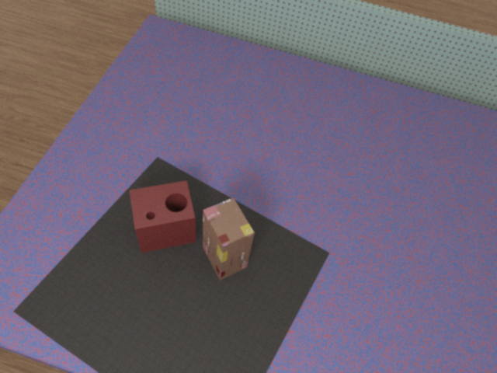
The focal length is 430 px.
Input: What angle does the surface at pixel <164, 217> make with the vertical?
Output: 90 degrees
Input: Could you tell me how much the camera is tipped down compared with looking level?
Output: 56 degrees
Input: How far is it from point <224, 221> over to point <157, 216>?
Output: 0.10 m
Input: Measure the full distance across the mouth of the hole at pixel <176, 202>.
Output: 0.03 m
